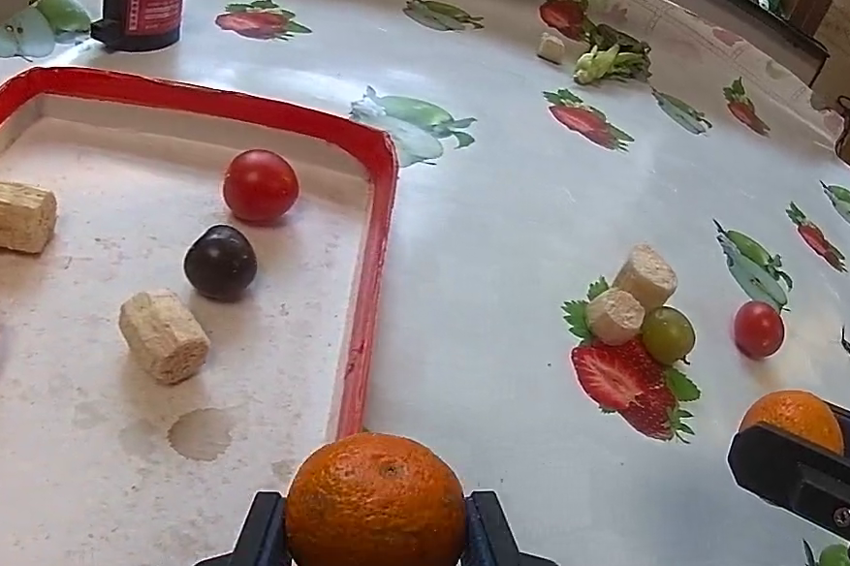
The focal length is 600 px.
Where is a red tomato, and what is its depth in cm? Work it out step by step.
Position in the image: (260, 189)
Endpoints: (226, 170), (293, 204)
Size in pixels = √((293 − 226)² + (204 − 170)²) = 75 px
Actual size ≈ 3.2 cm
Depth = focal length × actual size / size in pixels = 600 × 3.2 / 75 = 25.6 cm
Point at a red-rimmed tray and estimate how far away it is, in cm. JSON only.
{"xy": [131, 154], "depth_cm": 26.9}
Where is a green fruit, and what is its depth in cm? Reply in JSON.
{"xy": [664, 333], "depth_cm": 25.6}
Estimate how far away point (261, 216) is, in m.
0.246
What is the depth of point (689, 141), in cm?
47.6
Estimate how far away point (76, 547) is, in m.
0.154
